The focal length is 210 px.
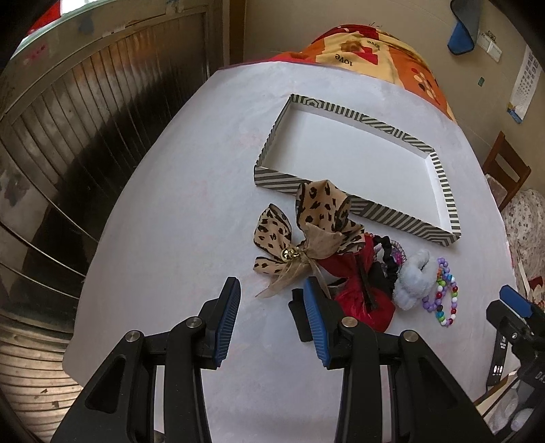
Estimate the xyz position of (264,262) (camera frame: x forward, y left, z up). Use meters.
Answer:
(0.213, 0.009, -0.035)

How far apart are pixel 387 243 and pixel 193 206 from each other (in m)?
0.236

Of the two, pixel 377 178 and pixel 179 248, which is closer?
pixel 179 248

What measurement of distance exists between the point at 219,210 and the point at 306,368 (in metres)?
0.205

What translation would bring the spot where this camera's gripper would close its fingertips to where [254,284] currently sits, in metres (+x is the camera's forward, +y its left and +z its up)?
(0.083, 0.019, -0.024)

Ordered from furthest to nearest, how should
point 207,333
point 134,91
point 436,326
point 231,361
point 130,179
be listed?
point 134,91 → point 130,179 → point 436,326 → point 231,361 → point 207,333

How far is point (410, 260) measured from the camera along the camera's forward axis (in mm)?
183

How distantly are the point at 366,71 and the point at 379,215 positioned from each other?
1.465ft

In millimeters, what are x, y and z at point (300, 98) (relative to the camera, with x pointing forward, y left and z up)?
(350, -54, 253)

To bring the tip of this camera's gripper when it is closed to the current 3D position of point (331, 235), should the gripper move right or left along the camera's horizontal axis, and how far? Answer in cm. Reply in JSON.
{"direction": "right", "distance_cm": 4.4}

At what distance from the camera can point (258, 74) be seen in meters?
0.400

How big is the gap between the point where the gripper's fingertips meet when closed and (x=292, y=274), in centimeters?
6.5

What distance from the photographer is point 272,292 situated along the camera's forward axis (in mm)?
210

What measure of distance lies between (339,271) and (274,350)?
102 millimetres

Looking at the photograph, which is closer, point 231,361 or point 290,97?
point 231,361

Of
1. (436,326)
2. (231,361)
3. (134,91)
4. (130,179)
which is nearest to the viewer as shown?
(231,361)

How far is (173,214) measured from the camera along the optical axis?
9.55 inches

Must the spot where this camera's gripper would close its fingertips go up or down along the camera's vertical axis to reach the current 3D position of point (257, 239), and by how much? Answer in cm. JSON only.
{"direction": "up", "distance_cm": 2.3}

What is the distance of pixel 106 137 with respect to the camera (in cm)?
27.5

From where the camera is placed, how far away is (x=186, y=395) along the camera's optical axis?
0.135 feet

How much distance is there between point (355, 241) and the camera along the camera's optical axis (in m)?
0.154

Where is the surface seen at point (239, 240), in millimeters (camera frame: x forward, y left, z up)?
(235, 38, -14)

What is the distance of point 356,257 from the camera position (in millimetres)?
181

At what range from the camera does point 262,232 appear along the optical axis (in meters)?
0.224

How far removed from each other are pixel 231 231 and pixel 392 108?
0.477 m

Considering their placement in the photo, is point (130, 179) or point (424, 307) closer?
point (424, 307)

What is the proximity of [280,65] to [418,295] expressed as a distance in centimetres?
53.3
